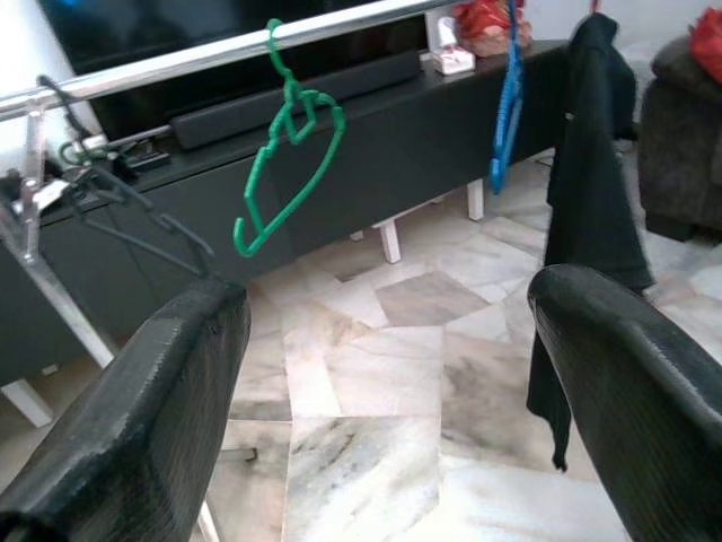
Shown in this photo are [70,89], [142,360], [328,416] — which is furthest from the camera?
[328,416]

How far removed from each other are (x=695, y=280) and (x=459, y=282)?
60.9 centimetres

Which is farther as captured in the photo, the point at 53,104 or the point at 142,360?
the point at 53,104

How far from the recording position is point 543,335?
0.10 meters

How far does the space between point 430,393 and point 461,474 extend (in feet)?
0.68

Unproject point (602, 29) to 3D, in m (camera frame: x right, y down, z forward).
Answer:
(0.255, -0.258, 0.492)

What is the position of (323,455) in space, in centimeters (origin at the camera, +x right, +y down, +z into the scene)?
(-9.0, 39.0, 95.1)

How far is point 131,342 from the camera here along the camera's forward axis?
70 mm

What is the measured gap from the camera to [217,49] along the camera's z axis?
0.42m

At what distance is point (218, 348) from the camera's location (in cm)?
8.0

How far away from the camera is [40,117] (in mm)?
429

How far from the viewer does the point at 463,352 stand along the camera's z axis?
1124 millimetres

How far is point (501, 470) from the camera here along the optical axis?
85.7cm

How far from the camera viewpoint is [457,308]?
4.160 feet

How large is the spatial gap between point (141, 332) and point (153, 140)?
128.6 centimetres

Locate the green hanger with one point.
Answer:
(289, 147)

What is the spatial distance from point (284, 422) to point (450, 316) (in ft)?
1.68

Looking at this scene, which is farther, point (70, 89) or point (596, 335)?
point (70, 89)
